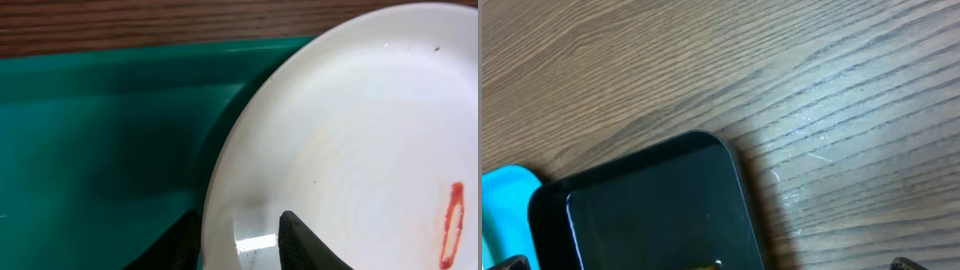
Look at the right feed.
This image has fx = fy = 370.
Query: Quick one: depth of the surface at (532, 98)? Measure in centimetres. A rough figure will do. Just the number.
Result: 35
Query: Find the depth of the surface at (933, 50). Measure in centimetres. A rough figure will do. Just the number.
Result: 23
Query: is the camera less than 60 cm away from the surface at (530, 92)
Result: Yes.
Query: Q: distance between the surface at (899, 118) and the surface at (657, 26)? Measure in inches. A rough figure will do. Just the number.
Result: 8
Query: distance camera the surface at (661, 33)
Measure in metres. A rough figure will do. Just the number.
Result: 0.30
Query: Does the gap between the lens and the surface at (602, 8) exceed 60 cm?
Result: No.
